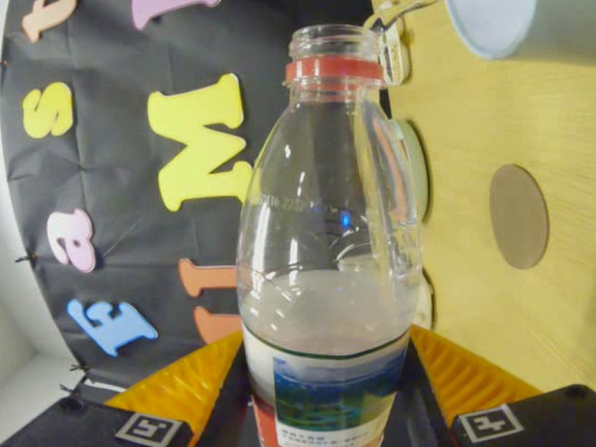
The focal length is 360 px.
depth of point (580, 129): 17 cm.
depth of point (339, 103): 9 cm.
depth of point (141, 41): 85 cm.
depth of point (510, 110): 25 cm.
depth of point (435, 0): 34 cm.
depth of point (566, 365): 19 cm.
